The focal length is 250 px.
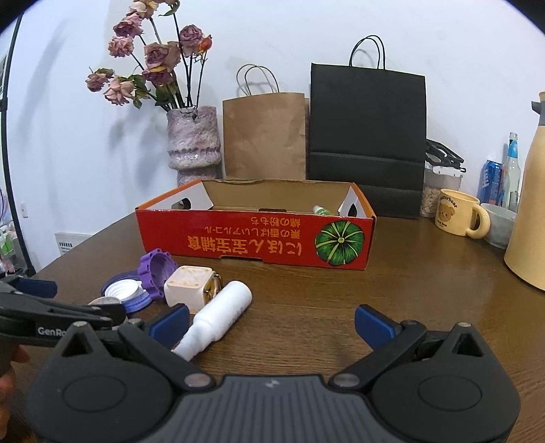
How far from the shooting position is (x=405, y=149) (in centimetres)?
45.4

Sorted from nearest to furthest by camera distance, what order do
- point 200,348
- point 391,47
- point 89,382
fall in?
point 89,382 < point 200,348 < point 391,47

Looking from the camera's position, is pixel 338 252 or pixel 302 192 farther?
pixel 302 192

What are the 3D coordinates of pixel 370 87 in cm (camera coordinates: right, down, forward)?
(20.2, -33.1, 42.3)

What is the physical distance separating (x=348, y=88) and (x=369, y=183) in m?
0.211

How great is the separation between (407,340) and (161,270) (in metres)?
0.246

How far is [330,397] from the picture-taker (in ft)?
0.163

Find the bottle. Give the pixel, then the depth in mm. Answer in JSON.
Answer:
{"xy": [218, 317], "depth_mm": 201}

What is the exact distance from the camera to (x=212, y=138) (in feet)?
1.803

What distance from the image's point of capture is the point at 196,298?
227 mm

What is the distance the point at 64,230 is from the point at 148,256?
109.9cm

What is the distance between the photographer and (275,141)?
1.786ft

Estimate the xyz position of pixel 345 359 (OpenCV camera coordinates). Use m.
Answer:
(0.058, 0.091, 0.184)

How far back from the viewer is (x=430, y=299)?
9.71 inches

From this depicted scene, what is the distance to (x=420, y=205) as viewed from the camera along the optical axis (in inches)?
19.34

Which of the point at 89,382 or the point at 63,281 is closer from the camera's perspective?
the point at 89,382

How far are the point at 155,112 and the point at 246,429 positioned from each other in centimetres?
80.9

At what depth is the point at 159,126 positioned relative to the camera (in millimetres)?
642
